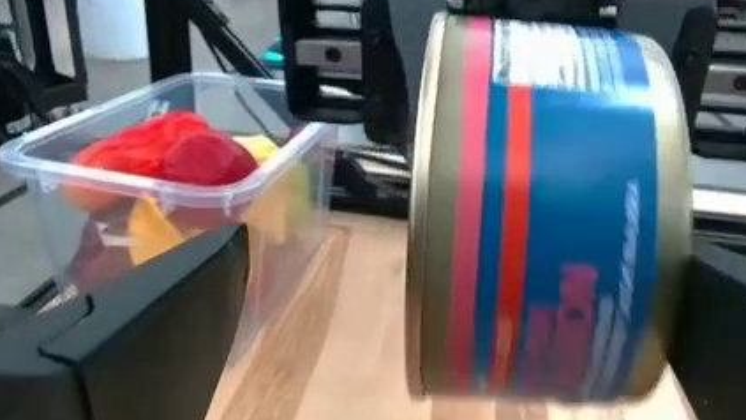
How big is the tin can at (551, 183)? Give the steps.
True span: about 6.6 cm
Edges: (541, 398), (559, 24)
Span in the image = sqrt((559 - 541)^2 + (398 - 24)^2) = 374 px
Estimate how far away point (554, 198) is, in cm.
8.5
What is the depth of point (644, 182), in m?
0.085
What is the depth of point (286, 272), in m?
0.487
